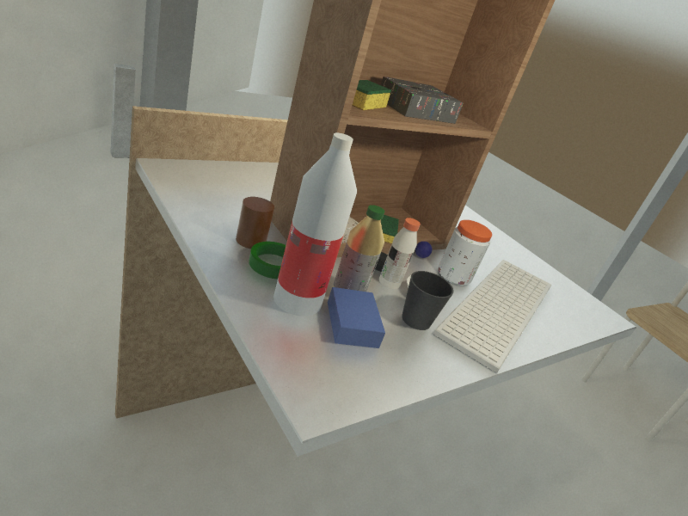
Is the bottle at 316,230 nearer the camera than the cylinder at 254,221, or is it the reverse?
The bottle.
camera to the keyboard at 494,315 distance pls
Around 100.4 cm.
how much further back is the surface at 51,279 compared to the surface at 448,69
Around 97.9 cm.
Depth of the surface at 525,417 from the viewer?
Around 221.9 cm.
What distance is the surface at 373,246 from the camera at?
Around 86.4 cm.
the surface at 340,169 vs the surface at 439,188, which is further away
The surface at 439,188.
